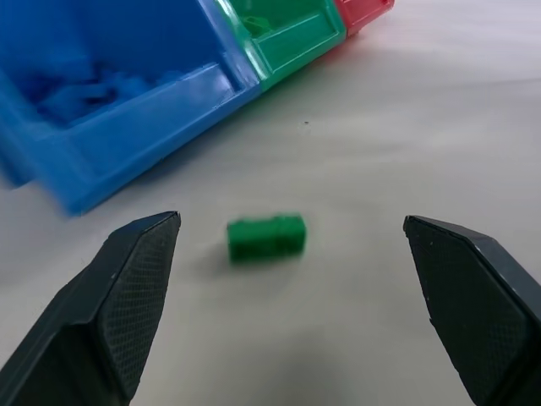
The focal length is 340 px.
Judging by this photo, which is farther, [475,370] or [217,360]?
[217,360]

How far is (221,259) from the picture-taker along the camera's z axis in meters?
0.144

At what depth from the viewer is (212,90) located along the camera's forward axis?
170 millimetres

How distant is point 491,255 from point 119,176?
0.416 ft

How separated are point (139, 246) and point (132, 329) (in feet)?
0.055

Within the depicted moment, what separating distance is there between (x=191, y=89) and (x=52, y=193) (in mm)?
78

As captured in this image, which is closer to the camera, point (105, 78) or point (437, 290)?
point (437, 290)

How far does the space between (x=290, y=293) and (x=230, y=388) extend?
0.046 meters

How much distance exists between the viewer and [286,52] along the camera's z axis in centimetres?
21.2

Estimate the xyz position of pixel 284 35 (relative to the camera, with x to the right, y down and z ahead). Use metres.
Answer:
(0.009, -0.109, 0.214)

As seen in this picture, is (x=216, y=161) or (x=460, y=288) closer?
(x=460, y=288)

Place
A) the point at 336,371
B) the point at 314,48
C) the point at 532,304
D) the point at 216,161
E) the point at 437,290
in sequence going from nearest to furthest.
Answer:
the point at 532,304, the point at 437,290, the point at 336,371, the point at 216,161, the point at 314,48

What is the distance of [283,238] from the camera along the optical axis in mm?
136

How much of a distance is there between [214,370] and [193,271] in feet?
0.159

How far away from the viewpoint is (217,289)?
13.3 centimetres

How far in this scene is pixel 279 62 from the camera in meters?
0.205

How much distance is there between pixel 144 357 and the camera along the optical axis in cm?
7.3

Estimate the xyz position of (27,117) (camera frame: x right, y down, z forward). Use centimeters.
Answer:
(-8.7, -3.1, 11.8)

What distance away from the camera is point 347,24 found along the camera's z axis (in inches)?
10.39

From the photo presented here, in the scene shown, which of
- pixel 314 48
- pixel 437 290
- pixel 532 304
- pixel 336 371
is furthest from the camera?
pixel 314 48

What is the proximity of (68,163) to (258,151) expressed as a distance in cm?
10.1

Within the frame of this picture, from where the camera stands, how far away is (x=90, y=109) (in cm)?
20.4

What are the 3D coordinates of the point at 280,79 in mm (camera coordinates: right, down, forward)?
(6, -78, 207)
